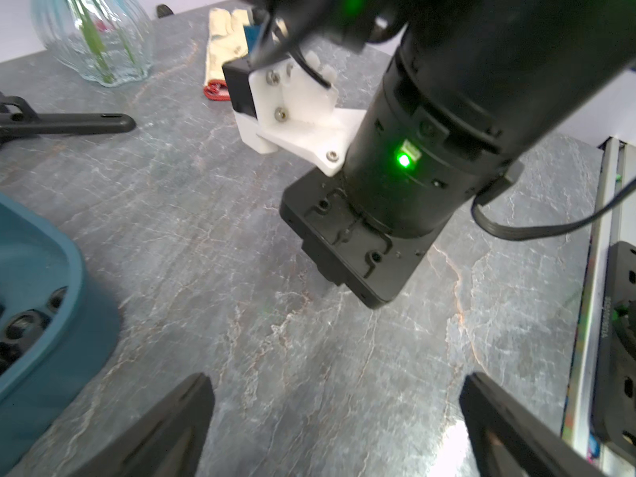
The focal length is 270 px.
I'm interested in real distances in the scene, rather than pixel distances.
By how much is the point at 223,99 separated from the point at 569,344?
0.44m

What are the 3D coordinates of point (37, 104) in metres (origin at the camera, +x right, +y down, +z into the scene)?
(-0.330, -0.148, 0.332)

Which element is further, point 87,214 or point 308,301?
point 87,214

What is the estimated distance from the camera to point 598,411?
18.2 centimetres

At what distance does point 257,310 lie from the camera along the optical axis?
213 mm

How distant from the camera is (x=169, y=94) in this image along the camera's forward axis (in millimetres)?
358

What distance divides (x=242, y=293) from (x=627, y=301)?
32.9 cm

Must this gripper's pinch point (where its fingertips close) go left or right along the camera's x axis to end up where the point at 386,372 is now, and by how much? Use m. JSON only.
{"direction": "right", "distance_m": 0.045}

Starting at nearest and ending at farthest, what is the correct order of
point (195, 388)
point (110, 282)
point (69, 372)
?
point (195, 388) → point (69, 372) → point (110, 282)

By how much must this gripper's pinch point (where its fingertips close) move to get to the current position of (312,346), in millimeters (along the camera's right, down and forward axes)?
(-9, 26, 105)

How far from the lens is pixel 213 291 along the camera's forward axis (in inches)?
8.63

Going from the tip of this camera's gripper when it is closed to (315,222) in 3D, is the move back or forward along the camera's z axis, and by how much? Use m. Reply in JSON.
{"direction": "forward", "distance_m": 0.018}

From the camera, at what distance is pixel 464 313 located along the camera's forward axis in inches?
8.63

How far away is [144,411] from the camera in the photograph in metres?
0.18

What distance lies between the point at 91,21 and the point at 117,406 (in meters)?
0.38

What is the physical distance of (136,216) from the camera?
25.5 centimetres

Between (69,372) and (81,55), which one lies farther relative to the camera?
(81,55)

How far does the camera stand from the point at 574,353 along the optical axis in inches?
8.16

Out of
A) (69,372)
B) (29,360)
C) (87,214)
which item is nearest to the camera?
(29,360)

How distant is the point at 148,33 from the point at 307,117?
36.2 centimetres

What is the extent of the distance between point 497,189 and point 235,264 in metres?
0.20

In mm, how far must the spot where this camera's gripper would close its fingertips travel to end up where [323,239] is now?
52

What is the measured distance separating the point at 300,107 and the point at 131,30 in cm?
34.3

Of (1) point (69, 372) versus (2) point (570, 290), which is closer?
(1) point (69, 372)

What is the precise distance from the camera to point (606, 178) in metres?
0.33

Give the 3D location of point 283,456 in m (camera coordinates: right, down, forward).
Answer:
(-0.021, 0.124, 0.167)

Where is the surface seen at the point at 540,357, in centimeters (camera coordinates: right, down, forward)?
(17.6, 8.8, 20.3)
